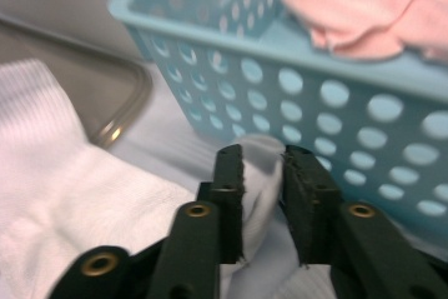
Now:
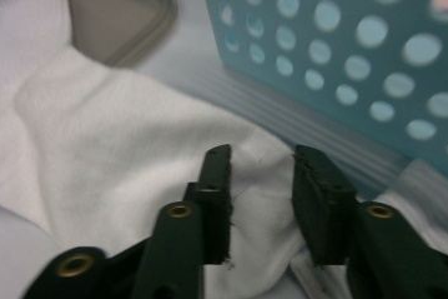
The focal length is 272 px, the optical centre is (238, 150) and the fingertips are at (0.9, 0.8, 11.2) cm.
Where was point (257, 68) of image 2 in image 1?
[219, 132]
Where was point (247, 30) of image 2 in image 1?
[203, 105]
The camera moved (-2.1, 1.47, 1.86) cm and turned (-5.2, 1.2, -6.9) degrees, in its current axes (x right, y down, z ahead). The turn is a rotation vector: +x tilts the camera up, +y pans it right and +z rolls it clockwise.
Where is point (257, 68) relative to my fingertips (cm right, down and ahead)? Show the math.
Same point in image 1: (219, 132)
Lens distortion: small
Corrected for the turn = (219, 132) rotated by (5.2, -1.2, 6.9) degrees = (217, 104)
Disparity in x = 217 - 257 = -40 px
Pixels from centre = 217 - 238 = -21 px
Depth = (focal length × move right - pixels from centre × move ahead) / disparity = (272 × (-2.1) - (-21) × 1.86) / (-40) = (-571.2 - (-39.06)) / (-40) = -532.14 / (-40) = 13.3 cm
Right of the camera = (x - centre x) × depth / focal length = (257 - 238) × 13.3 / 272 = 0.9 cm
Down from the camera = (y - centre y) × depth / focal length = (68 - 150) × 13.3 / 272 = -4.0 cm
Offset = (right, down, depth) - fingertips = (0.9, -4.0, 13.3) - (0.9, 0.8, 11.2) = (0.0, -4.8, 2.1) cm
Would the fingertips close on that exact spot? no
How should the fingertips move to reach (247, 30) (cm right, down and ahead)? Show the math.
Same point in image 1: (203, 105)
Lens distortion: small
Corrected for the turn = (203, 105) rotated by (5.2, -1.2, 6.9) degrees = (204, 75)
Disparity in y = 75 - 30 = 45 px
Pixels from centre = 75 - 150 = -75 px
Depth = (focal length × move down - pixels from centre × move ahead) / disparity = (272 × 1.47 - (-75) × 1.86) / 45 = (399.84 - (-139.5)) / 45 = 539.34 / 45 = 12.0 cm
Right of the camera = (x - centre x) × depth / focal length = (247 - 238) × 12.0 / 272 = 0.4 cm
Down from the camera = (y - centre y) × depth / focal length = (30 - 150) × 12.0 / 272 = -5.3 cm
Offset = (right, down, depth) - fingertips = (0.4, -5.3, 12.0) - (0.9, 0.8, 11.2) = (-0.5, -6.1, 0.8) cm
Would the fingertips close on that exact spot? no
